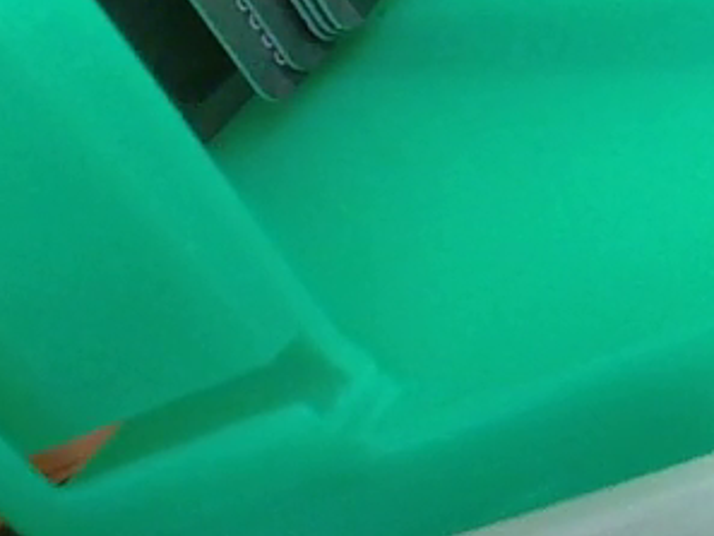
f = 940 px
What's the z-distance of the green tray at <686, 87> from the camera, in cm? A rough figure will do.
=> Approximately 6 cm.
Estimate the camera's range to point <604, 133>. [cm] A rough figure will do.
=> Approximately 6 cm.
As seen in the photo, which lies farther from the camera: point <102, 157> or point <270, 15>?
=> Point <270, 15>.
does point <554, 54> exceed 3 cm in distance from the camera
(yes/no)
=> Yes.
